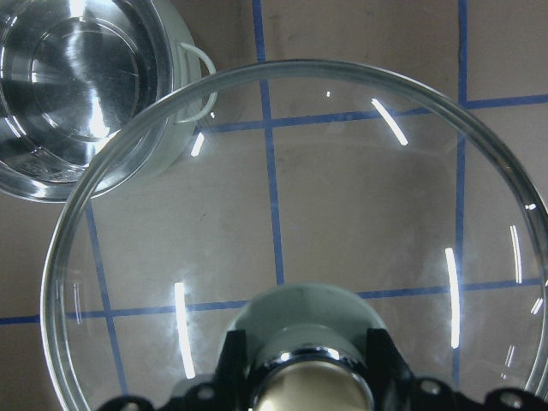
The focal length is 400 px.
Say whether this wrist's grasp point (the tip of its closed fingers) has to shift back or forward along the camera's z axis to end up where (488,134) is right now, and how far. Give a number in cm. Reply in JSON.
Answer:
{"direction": "forward", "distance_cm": 2.1}

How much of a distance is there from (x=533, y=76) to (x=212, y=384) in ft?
1.725

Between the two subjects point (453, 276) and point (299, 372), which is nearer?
point (299, 372)

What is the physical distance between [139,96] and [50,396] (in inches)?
18.08

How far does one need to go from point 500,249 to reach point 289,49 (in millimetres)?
373

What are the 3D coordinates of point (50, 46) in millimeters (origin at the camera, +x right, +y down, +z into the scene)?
(-253, -173, 435)

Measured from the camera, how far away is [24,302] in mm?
545

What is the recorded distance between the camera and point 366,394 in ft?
0.433

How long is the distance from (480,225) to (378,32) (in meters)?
0.276

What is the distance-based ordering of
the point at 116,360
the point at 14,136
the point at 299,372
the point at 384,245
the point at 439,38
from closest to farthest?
the point at 299,372
the point at 14,136
the point at 439,38
the point at 384,245
the point at 116,360

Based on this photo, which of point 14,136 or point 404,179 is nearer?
point 14,136

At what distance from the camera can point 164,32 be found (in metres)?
0.369

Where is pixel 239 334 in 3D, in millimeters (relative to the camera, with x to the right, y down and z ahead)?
(-15, 50, 150)

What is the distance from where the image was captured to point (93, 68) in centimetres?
43.9

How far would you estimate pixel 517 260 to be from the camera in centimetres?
52.0

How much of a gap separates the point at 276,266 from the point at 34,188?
29.3 centimetres

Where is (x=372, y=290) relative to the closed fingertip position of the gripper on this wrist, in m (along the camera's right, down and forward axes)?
(0.115, 0.058, 0.373)

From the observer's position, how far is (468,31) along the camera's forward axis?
0.463 meters

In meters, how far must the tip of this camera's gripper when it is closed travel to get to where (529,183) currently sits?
0.126

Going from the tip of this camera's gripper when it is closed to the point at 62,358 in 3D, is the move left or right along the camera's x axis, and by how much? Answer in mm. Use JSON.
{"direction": "left", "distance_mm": 113}

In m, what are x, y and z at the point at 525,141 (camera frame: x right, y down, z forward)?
(0.305, -0.076, 0.488)

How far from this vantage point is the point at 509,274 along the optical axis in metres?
0.525

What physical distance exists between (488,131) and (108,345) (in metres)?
0.556

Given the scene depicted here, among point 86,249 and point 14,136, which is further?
point 86,249

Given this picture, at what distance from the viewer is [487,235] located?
0.514 m

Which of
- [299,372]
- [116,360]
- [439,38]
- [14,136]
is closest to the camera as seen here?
[299,372]

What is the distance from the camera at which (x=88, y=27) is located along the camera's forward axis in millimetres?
430
